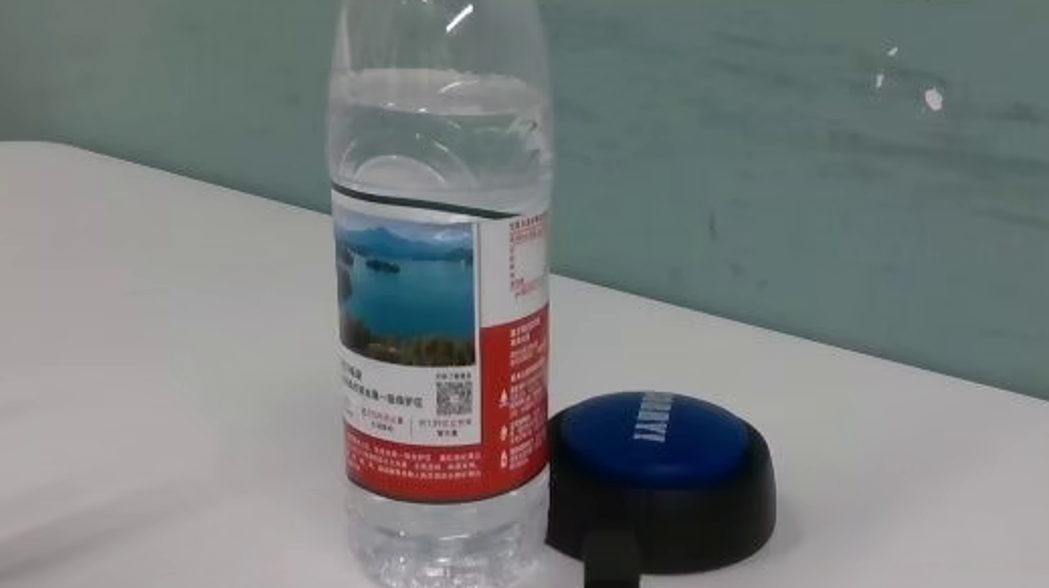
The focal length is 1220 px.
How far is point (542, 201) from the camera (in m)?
0.34
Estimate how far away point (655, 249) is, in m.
0.65
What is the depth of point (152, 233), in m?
0.74
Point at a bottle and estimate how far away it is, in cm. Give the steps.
Location: (439, 81)
Endpoints: (336, 236), (546, 236)
Apparent size = 546 − 336 = 210 px
True size ≈ 5.8 cm
Depth = focal length × true size ÷ apparent size = 1220 × 5.8 ÷ 210 = 33.7 cm
